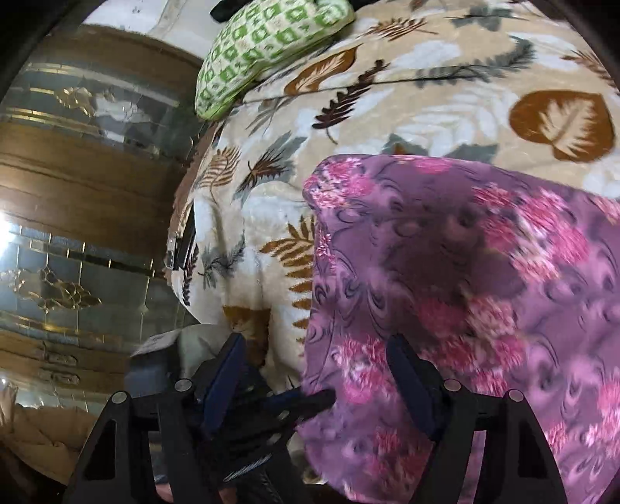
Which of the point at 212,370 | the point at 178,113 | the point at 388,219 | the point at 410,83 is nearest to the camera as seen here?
the point at 212,370

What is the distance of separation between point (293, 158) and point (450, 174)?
0.232 m

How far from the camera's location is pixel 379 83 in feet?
0.759

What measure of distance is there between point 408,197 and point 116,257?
3.794 feet

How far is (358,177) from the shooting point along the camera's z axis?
169 mm

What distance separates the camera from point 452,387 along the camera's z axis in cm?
6.8

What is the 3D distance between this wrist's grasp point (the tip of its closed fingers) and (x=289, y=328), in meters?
0.123

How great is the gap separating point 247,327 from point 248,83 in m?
0.568

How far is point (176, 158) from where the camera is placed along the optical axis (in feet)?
2.954

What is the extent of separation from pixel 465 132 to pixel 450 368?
0.645 ft

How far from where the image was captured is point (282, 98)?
0.377m

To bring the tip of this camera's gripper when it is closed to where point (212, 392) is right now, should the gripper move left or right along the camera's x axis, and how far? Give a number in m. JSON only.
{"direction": "left", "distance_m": 0.037}

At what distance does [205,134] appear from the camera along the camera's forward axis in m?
0.664

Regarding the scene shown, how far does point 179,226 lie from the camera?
57.2 cm

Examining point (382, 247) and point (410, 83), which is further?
point (410, 83)

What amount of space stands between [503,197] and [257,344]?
0.276 meters

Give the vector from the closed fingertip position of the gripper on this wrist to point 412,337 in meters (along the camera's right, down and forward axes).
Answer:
(0.063, 0.004, 0.009)

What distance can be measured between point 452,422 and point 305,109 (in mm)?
411

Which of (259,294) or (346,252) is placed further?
(259,294)

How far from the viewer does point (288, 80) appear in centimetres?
35.9

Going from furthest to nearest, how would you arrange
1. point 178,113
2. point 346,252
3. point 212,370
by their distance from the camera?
point 178,113 → point 346,252 → point 212,370

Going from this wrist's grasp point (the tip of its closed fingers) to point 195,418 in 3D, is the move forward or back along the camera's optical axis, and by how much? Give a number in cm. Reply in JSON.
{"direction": "back", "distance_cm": 6.8}

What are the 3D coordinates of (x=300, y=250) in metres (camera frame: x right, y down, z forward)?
(-0.012, -0.026, 0.254)

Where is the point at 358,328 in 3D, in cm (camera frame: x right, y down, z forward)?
(3.3, 3.8, 16.6)

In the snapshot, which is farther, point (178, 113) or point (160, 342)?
point (178, 113)

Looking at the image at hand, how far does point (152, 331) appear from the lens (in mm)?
1031

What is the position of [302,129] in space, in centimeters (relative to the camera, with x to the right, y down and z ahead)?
(-1.5, -21.8, 31.1)
